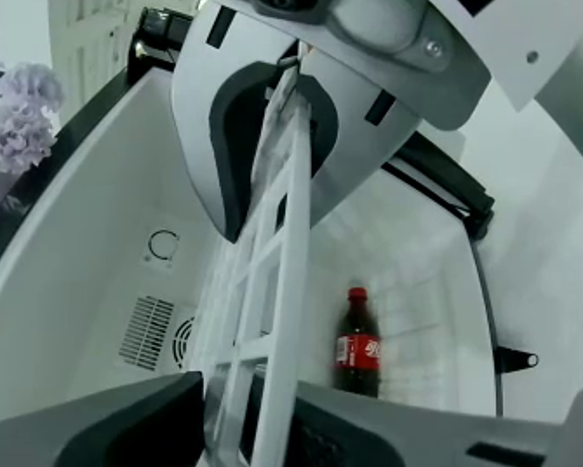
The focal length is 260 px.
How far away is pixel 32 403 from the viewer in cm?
11.0

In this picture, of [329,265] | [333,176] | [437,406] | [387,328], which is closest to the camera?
[333,176]

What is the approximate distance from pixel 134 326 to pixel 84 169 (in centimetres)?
20.9

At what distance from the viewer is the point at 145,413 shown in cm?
5.3

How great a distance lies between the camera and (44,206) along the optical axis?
101mm

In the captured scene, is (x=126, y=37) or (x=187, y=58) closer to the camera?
(x=187, y=58)

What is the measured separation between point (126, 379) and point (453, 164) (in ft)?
1.500

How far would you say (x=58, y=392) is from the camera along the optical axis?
161 mm

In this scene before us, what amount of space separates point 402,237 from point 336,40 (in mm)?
327

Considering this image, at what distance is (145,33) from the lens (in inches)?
7.01

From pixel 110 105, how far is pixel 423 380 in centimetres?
42.6

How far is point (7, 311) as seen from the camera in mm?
79

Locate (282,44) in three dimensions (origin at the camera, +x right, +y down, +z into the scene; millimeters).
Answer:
(0, -67, 85)

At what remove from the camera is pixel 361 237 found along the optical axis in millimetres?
381

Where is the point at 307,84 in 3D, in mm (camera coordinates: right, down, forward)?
(8, -56, 94)

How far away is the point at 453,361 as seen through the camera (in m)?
0.273

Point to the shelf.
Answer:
(253, 312)

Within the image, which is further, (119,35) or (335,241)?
(119,35)

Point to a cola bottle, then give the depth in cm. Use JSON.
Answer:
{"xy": [357, 345], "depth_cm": 34.7}
